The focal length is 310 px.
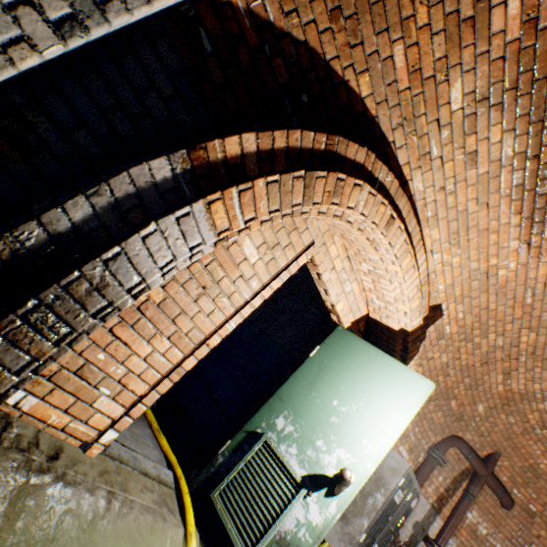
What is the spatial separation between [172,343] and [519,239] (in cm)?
334

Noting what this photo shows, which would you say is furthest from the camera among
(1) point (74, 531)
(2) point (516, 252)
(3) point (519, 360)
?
(3) point (519, 360)

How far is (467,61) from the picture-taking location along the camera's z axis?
2.07m

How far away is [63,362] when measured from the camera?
186cm

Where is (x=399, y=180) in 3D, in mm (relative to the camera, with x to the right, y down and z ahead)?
(1044, -777, 2543)

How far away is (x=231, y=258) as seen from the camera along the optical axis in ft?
7.43

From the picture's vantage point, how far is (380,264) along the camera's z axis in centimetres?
267

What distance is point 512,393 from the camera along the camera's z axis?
4.91m

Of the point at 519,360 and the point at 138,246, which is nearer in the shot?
the point at 138,246

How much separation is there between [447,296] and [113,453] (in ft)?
11.5

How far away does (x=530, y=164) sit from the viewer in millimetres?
2526

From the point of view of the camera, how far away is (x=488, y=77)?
214cm

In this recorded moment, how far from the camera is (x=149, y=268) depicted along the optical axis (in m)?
1.44

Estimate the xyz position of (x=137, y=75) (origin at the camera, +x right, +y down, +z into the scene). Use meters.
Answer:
(-0.63, -0.93, 1.44)

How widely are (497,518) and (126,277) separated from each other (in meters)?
7.88

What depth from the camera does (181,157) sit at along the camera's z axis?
1.40 metres

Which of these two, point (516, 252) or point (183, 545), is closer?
point (183, 545)

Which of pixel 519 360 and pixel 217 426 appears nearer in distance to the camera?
pixel 217 426

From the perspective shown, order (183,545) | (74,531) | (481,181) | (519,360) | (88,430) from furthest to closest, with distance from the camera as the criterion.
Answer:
(519,360)
(481,181)
(183,545)
(88,430)
(74,531)

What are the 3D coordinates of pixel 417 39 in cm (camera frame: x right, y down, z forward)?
(95, -154, 197)

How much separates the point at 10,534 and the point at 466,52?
12.0ft

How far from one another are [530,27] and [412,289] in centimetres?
206

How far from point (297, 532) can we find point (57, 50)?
3.02 metres
